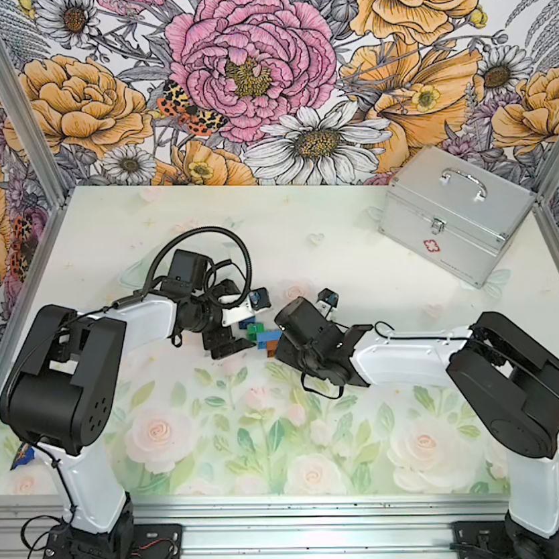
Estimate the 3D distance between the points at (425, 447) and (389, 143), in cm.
65.1
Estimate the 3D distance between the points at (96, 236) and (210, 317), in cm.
44.0
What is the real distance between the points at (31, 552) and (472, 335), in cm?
68.1
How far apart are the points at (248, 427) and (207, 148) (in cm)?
62.8
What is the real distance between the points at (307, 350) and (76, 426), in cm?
39.7
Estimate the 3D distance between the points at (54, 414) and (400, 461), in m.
0.579
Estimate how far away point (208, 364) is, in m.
0.952
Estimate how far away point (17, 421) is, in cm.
50.0
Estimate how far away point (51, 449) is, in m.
0.523
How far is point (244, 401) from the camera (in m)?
0.909
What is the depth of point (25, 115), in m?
1.075
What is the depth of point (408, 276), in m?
1.095
